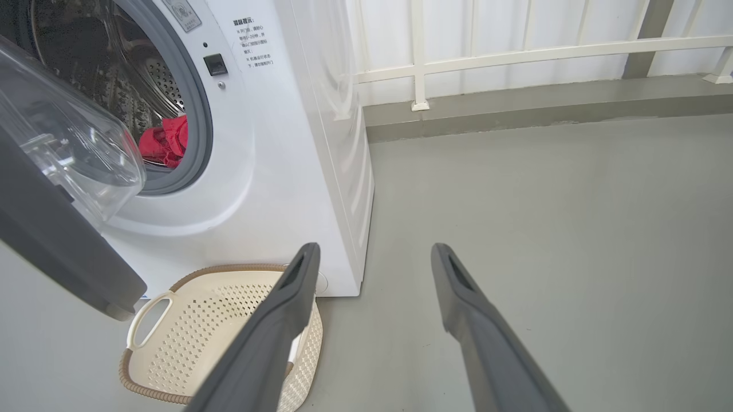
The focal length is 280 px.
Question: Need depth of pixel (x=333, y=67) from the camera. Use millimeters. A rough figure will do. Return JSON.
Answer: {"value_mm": 497}

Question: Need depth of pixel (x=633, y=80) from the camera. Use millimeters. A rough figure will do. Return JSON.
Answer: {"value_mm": 1154}

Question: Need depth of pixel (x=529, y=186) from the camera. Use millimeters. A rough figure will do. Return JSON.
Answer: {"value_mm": 850}

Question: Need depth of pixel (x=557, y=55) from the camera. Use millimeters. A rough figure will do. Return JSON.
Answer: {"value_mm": 1103}

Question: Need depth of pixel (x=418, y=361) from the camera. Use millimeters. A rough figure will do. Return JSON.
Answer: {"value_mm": 516}

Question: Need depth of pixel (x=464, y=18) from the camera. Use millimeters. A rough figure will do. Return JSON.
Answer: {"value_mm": 1104}

